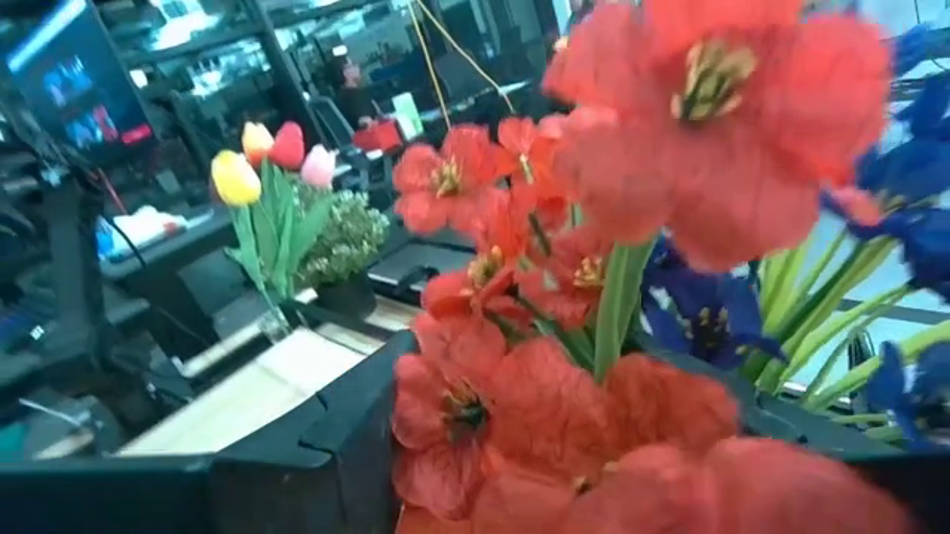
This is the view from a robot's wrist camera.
> How wide is the yellow tulip located at x=235, y=178 from the gripper's point of view?
33 mm.
